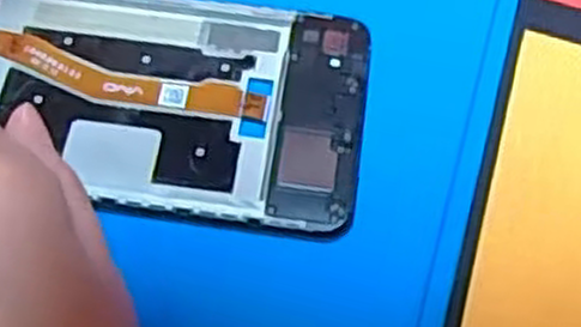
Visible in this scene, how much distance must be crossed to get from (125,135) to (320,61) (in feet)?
0.187

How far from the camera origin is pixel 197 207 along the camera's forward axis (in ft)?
0.775

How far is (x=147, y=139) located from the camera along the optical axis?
0.250 meters

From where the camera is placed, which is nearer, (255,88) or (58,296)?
(58,296)

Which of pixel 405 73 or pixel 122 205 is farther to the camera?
pixel 405 73

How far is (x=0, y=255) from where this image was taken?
0.556 feet

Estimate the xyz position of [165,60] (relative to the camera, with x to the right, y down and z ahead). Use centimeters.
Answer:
(-3.5, -2.9, 26.5)

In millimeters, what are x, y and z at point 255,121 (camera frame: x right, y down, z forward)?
(-9, -11, 256)

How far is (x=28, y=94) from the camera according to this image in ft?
0.838

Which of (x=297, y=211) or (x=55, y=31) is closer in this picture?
(x=297, y=211)

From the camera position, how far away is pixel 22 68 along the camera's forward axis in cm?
26.0

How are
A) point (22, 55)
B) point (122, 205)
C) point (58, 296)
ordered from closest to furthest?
1. point (58, 296)
2. point (122, 205)
3. point (22, 55)

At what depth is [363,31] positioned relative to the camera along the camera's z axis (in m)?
0.272

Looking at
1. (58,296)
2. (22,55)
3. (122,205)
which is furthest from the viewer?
(22,55)

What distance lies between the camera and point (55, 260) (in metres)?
0.176

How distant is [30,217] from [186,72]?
3.78 inches

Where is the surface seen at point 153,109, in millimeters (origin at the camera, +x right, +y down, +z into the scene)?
(-37, -14, 255)

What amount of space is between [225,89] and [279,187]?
37 mm

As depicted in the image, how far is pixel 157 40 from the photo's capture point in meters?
0.269

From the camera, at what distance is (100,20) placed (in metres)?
0.271

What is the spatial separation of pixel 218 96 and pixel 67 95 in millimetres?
41

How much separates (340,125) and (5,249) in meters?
0.106
